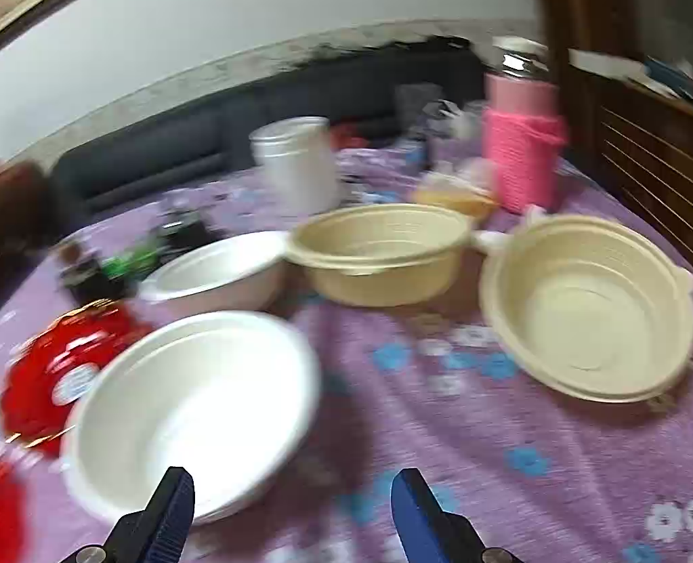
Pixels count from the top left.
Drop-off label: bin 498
camera to the spot at pixel 83,67 distance pls Approx. 1.370 m.
Is the point located at 294,159 out past 0.93 m from the camera? No.
Where along the depth axis is the spot at pixel 463,371, counting from the camera? Approx. 0.260 m.
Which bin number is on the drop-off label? Bin 498
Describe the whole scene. Several white and beige bowls sit on a purple tablecloth with flowers on it, along with a shiny red dish and a tall pink bottle. A white stack and some small items are further back. Behind the table is a dark padded seat against a pale wall.
ok so the pink bottle located at 523,152 and the big white bowl located at 190,414, which one is further away from the camera in this shot The pink bottle.
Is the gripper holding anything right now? No, its jaws are open with nothing between them.
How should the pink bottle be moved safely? Grip its body and keep it upright.
